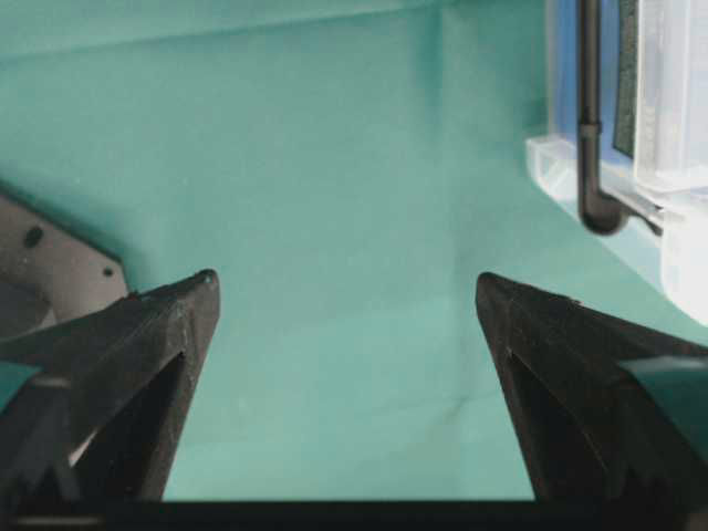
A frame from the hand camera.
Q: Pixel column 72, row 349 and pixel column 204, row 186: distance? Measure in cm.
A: Approximately 28.1 cm.
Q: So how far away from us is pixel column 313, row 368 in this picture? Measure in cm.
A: 43.8 cm from the camera.
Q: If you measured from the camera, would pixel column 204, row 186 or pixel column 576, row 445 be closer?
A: Closer: pixel column 576, row 445
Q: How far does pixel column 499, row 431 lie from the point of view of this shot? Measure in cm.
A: 47.8 cm, roughly.
